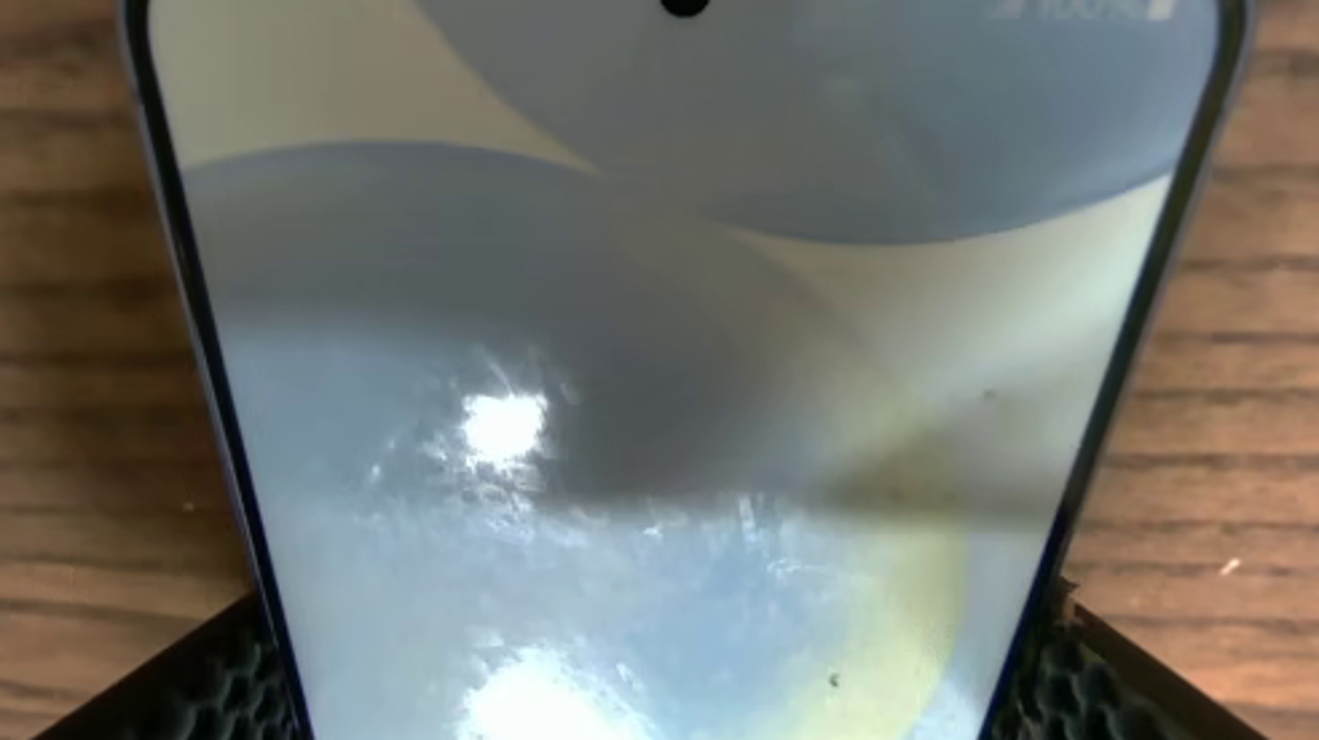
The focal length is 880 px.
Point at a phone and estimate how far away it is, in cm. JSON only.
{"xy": [674, 191], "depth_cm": 6.5}
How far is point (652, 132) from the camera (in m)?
0.063
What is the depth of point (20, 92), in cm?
6.8
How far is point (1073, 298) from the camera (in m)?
0.068
